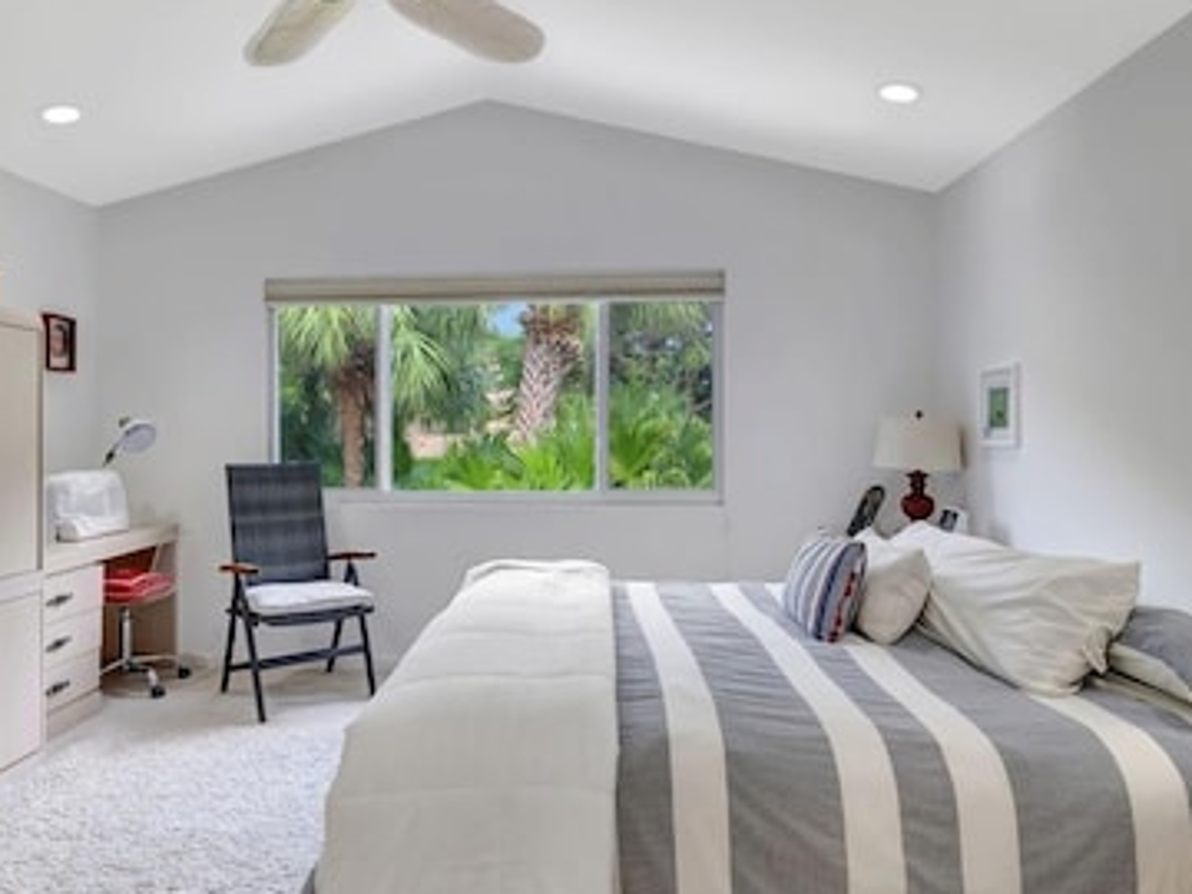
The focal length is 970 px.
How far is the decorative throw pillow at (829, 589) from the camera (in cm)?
256.6
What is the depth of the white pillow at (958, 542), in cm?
278.5
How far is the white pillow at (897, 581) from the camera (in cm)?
251.2
